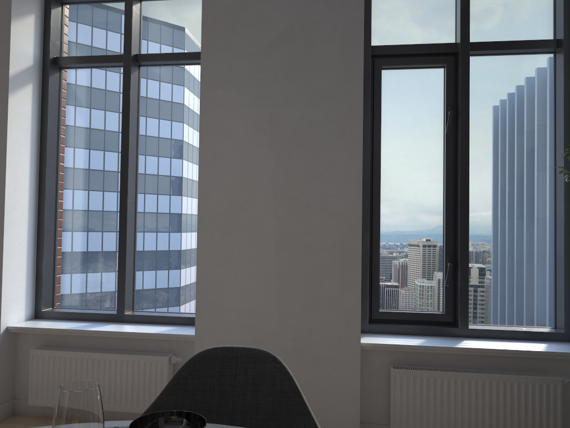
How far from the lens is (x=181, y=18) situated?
11.8 feet

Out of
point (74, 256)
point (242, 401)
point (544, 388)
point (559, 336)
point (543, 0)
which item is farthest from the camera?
point (74, 256)

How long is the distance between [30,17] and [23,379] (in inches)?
97.7

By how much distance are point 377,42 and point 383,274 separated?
158cm

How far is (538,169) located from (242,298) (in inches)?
81.9

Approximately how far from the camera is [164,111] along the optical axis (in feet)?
11.7

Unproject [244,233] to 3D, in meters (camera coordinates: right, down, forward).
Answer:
(-0.25, 0.12, 2.99)

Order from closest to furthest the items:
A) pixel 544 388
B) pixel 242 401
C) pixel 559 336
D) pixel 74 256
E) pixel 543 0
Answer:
pixel 242 401 < pixel 544 388 < pixel 559 336 < pixel 543 0 < pixel 74 256

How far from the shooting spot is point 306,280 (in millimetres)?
2928

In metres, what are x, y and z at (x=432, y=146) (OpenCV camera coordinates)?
(0.99, -0.45, 3.31)

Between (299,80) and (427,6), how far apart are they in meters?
1.12

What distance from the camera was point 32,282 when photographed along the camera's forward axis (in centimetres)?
350

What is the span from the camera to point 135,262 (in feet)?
11.7

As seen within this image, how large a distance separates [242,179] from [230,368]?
163 cm

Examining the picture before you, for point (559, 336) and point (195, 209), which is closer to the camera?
point (559, 336)

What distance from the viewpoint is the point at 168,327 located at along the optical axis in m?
3.29

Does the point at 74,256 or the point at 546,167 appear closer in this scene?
the point at 546,167

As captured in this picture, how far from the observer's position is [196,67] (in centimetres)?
355

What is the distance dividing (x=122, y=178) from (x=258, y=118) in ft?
3.72

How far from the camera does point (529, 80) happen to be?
3.24 m

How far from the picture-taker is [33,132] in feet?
11.5

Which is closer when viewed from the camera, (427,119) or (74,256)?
(427,119)

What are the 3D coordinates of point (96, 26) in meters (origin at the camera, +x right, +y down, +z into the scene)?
(-1.40, -1.39, 3.67)
